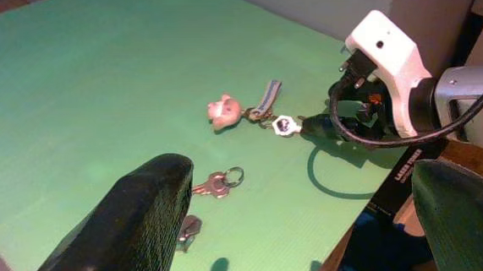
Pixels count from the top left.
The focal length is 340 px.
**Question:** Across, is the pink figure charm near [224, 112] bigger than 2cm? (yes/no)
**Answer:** Yes.

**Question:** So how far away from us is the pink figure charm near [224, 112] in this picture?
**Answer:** 36.8cm.

